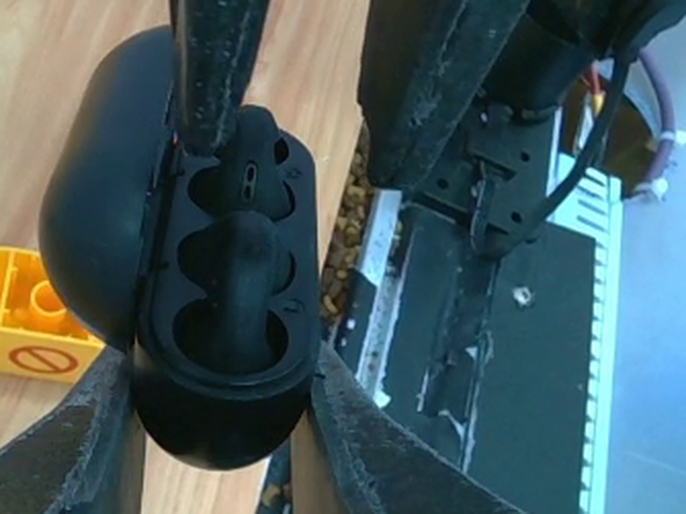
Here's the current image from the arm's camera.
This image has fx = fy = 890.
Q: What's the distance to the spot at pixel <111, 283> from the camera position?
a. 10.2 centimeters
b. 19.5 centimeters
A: a
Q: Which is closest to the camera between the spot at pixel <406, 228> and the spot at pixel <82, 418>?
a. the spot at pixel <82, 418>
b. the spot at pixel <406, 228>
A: a
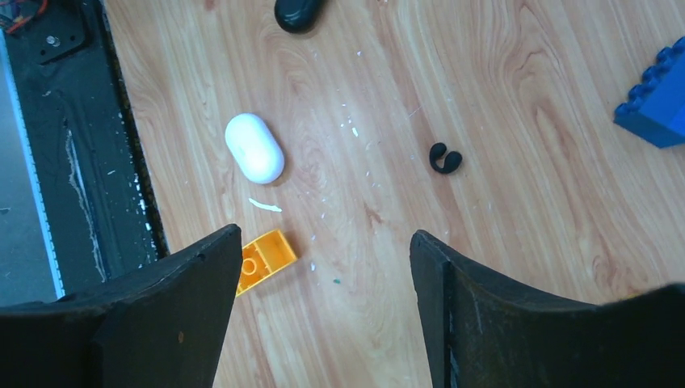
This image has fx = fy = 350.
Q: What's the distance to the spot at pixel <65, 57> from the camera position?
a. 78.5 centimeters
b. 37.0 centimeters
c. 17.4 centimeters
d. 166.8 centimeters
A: b
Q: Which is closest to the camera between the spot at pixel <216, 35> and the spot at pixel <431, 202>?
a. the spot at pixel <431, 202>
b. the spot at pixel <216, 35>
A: a
